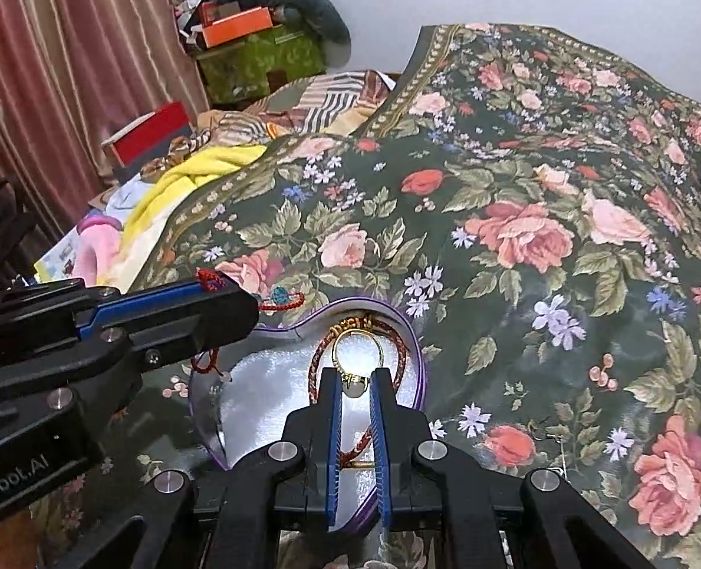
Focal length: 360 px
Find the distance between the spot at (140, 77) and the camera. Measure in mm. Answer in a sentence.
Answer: Relative to the camera, the spot at (140, 77) sits at a depth of 1288 mm.
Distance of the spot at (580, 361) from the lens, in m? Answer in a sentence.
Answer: From the viewpoint of this photo, the spot at (580, 361) is 0.142 m away.
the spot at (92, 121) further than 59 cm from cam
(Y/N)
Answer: Y.
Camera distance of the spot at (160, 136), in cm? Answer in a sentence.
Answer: From the viewpoint of this photo, the spot at (160, 136) is 96.6 cm away.
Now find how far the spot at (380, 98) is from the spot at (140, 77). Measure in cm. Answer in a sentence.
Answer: The spot at (140, 77) and the spot at (380, 98) sit about 122.5 cm from each other.
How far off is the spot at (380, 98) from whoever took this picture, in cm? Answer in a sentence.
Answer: From the lens, the spot at (380, 98) is about 88.2 cm away.
